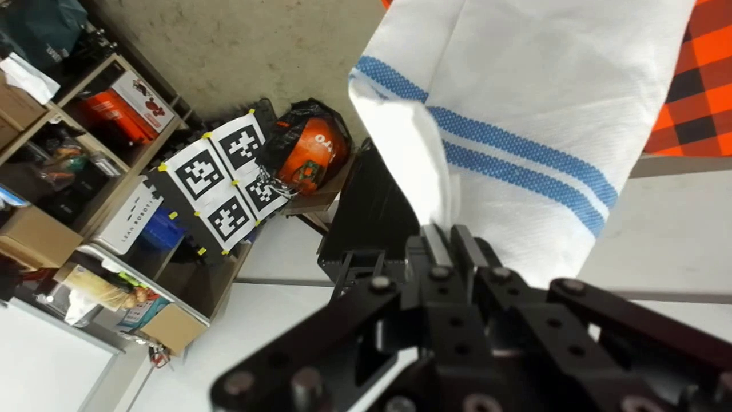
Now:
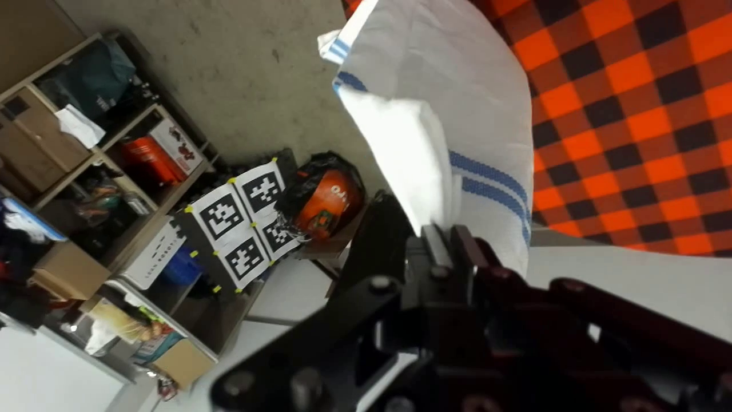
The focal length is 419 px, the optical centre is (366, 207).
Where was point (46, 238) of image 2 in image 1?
[5, 203]
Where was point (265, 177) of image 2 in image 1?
[243, 131]
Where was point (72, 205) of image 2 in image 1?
[33, 168]
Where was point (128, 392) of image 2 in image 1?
[118, 362]
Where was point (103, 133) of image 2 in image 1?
[57, 86]
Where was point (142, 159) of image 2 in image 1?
[106, 117]
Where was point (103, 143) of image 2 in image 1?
[59, 98]
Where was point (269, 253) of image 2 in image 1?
[254, 212]
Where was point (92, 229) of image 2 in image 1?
[58, 193]
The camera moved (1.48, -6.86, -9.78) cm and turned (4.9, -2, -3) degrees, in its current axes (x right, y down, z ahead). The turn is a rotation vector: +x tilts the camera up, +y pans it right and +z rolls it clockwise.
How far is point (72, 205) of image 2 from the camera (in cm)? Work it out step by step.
Match in image 1: (33, 168)
Lens distortion: small
Corrected for the turn = (33, 168) rotated by (-4.9, 2, 3) degrees = (60, 188)
Shift in y = 188 - 205 = -17 px
Pixels from centre = 188 - 207 = -19 px
Depth = (focal length · move down - pixels from centre · move ahead) / shift = (419 · (-6.86) - (-19) · (-9.78)) / (-17) = (-2874.34 - 185.82) / (-17) = -3060.16 / (-17) = 180.0 cm
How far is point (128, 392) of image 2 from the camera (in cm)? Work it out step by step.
Match in image 1: (118, 362)
Lens distortion: small
Corrected for the turn = (118, 362) rotated by (-4.9, 2, 3) degrees = (120, 387)
Shift in x = 120 - 128 = -8 px, too small to triangulate
Depth by eye ≈ 209.2 cm
